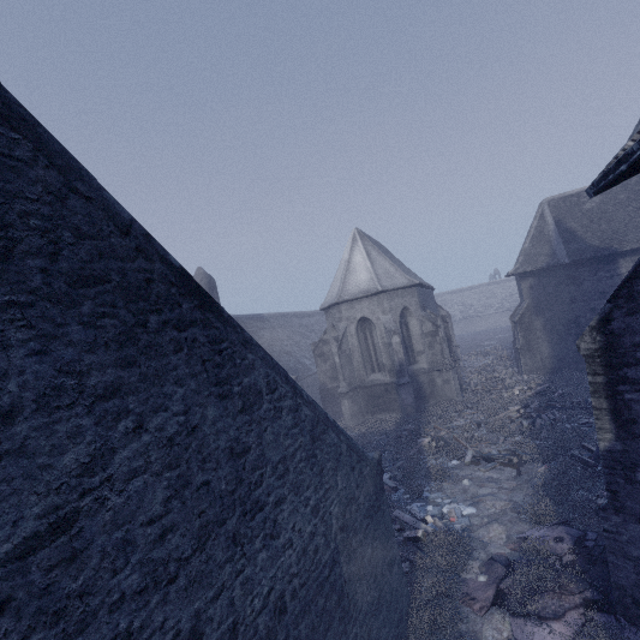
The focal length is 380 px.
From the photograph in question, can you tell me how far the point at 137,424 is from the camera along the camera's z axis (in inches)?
124

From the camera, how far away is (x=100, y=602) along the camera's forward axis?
2623mm

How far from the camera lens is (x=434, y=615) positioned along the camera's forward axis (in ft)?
23.2

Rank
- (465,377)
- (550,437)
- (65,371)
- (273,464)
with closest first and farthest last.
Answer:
(65,371) < (273,464) < (550,437) < (465,377)

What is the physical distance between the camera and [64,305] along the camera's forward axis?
2.86 meters

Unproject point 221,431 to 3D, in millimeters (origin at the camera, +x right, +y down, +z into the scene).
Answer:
(-1003, 1155, 3960)

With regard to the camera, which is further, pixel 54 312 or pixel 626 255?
pixel 626 255

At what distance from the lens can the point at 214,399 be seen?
3.97m

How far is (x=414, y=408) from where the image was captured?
21.0 meters

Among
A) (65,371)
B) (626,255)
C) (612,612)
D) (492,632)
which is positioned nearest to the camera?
(65,371)

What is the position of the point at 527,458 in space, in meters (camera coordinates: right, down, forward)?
(7.32, 4.87, 13.08)

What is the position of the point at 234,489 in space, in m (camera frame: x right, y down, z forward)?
(-0.87, 1.75, 3.95)

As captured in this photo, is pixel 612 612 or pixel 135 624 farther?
pixel 612 612

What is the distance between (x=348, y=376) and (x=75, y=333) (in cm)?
2037

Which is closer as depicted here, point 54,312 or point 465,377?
point 54,312

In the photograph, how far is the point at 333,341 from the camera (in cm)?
2252

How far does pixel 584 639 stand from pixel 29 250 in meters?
8.67

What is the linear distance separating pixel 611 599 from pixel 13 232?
958cm

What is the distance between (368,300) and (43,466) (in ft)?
68.0

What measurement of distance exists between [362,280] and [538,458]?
1358 cm

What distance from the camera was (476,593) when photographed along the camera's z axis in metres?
7.53

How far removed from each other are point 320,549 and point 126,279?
4.19 m

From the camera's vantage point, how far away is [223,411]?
4.05 metres
